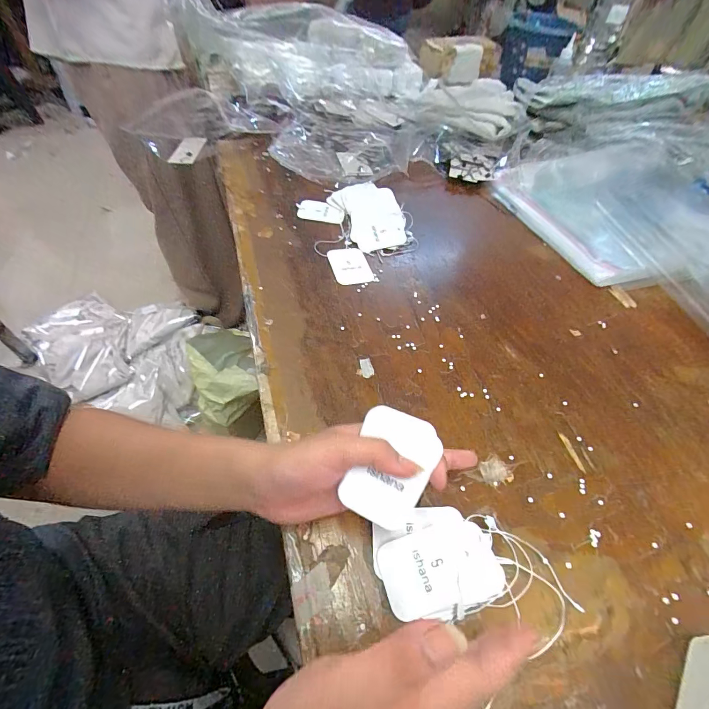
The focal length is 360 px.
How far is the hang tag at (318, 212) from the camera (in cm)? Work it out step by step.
Edges: (296, 207), (345, 215)
True size ≈ 7.5 cm
Apparent size = sqrt((345 - 296)^2 + (215 - 207)^2) = 50 px
Depth = focal length * true size / apparent size = 360 * 7.5 / 50 = 54.0 cm
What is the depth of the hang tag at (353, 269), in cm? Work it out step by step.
Edges: (327, 252), (374, 281)
True size ≈ 7.4 cm
Apparent size = sqrt((374 - 327)^2 + (281 - 252)^2) = 55 px
Depth = focal length * true size / apparent size = 360 * 7.4 / 55 = 48.4 cm
